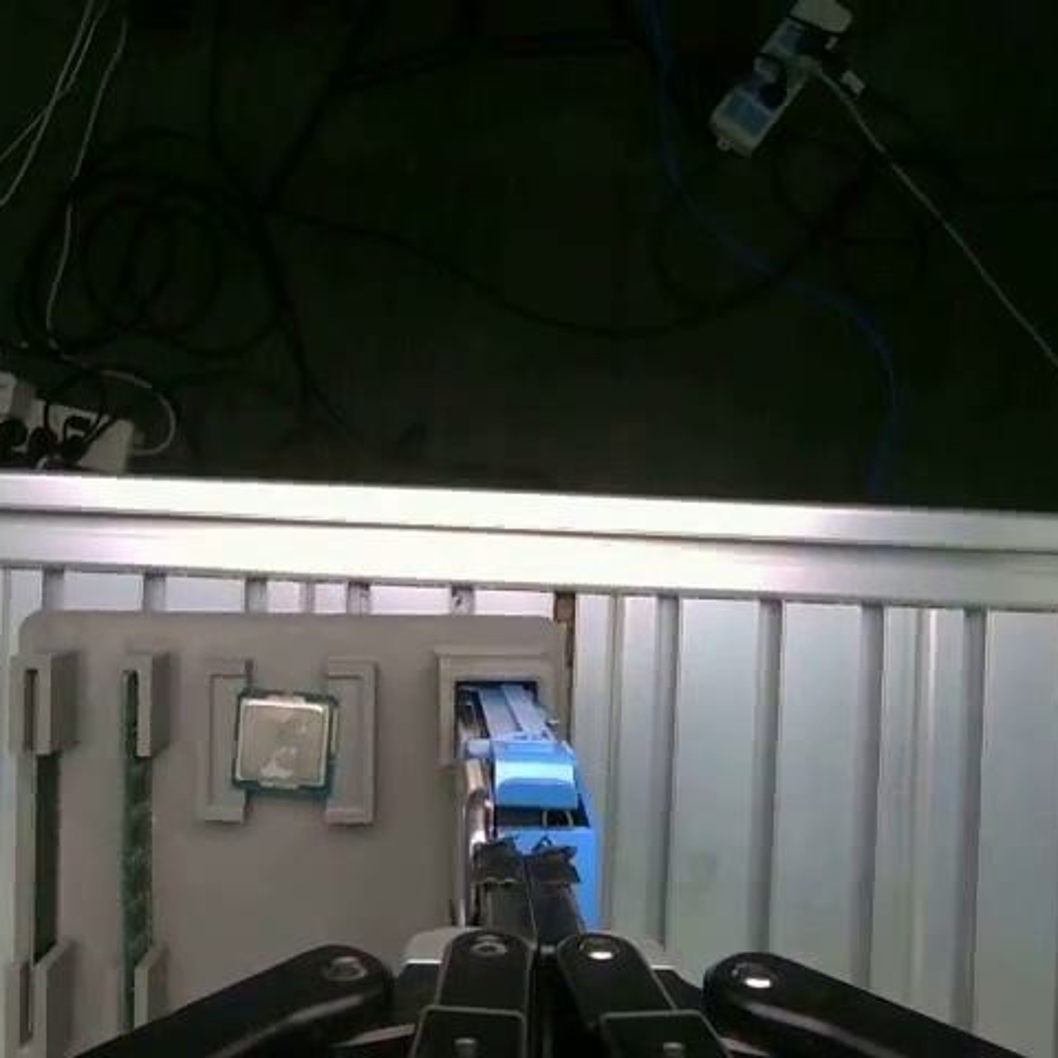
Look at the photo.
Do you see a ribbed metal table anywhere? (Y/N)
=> Y
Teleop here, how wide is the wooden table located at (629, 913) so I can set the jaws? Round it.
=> no wooden table in this image
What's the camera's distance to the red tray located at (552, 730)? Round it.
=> not found
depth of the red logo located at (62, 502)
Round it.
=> not in view
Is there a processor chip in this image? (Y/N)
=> Y
